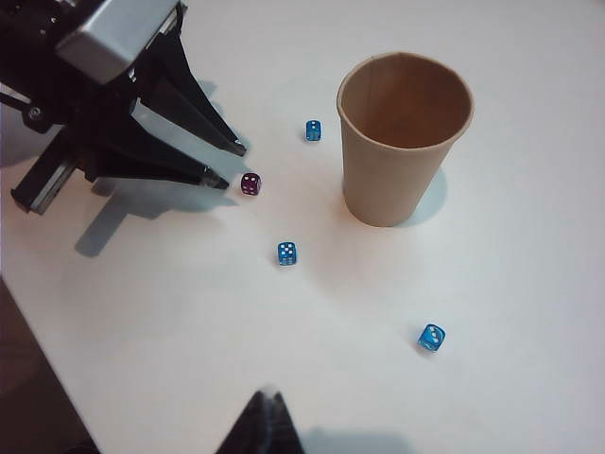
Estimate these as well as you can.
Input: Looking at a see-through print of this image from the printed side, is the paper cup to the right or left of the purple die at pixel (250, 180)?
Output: right
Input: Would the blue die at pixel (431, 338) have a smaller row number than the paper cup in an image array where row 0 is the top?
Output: no
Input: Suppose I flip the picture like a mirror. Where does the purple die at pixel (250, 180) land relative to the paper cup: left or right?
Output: right
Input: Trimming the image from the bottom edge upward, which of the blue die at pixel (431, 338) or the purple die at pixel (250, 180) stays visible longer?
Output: the purple die
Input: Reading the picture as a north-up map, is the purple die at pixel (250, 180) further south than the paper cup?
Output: yes
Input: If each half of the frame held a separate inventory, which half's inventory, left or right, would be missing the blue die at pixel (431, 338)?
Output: left
